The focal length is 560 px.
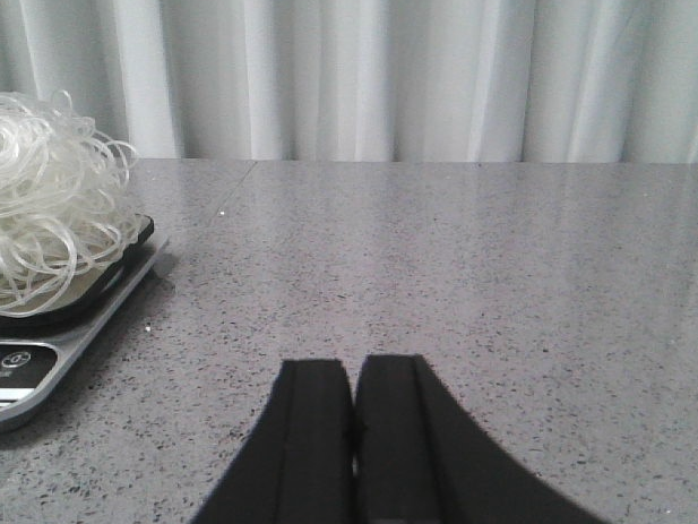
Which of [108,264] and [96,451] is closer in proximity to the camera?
[96,451]

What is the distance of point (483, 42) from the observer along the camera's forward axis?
640 millimetres

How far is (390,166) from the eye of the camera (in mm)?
658

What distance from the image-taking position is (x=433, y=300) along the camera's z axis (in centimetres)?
35.8

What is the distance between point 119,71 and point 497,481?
0.75 meters

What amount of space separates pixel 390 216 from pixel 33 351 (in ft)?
1.03

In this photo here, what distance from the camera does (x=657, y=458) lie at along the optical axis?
0.24 m

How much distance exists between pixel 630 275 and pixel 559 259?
4.8 cm

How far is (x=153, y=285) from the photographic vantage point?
373 mm

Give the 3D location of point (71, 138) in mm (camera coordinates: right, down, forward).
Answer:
(-159, -71, 317)

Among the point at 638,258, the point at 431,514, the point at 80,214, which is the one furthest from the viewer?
the point at 638,258

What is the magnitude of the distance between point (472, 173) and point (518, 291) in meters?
0.29

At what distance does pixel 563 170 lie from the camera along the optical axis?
0.65m

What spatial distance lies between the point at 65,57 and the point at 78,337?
0.54 metres

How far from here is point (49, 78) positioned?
67.9 centimetres

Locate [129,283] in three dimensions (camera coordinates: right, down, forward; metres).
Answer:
(-0.129, 0.013, 0.328)

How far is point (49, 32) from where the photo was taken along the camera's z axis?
2.165 ft

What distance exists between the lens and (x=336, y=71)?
2.222 feet

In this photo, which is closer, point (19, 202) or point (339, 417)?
point (339, 417)

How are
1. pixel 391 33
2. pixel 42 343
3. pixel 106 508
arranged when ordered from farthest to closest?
pixel 391 33 → pixel 42 343 → pixel 106 508

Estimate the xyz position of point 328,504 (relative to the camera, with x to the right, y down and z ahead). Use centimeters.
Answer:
(-0.3, 3.0, 6.9)

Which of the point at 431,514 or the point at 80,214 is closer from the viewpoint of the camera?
the point at 431,514

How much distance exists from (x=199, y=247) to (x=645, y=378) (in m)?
0.31
